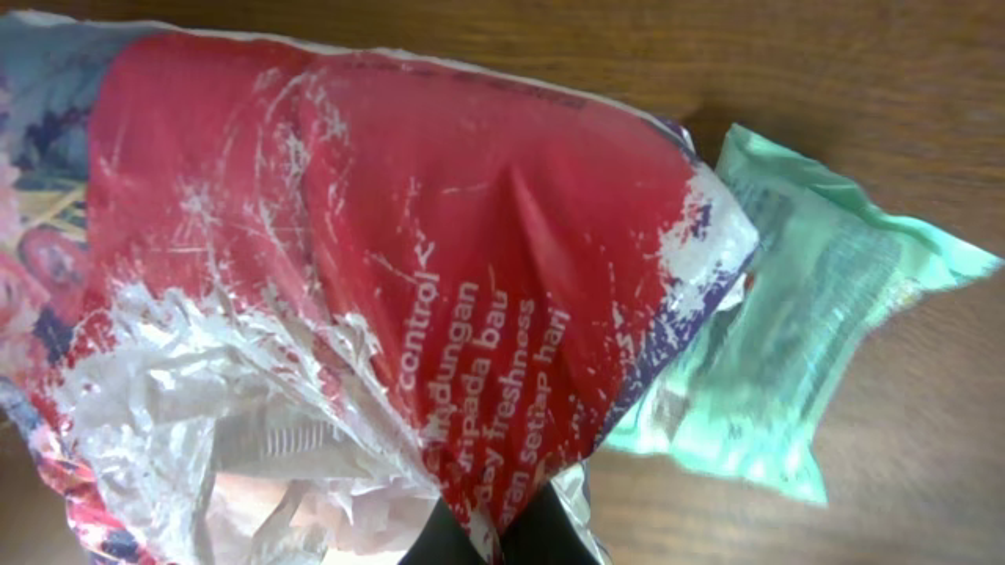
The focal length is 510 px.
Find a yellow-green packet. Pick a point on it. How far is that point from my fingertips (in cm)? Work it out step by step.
Where the fingertips would meet: at (498, 464), depth: about 9.5 cm
Yellow-green packet: at (850, 259), depth: about 16.0 cm
Forward = object depth - fingertip depth = 16.0 - 9.5 = 6.5 cm
Right of the fingertips: about 11.0 cm
Down from the fingertips: about -4.1 cm
Total distance = sqrt(forward^2 + right^2 + down^2) = sqrt(6.5^2 + 11.0^2 + (-4.1)^2) = 13.4 cm
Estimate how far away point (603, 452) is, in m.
0.227
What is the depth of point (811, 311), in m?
0.166
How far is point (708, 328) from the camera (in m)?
0.174
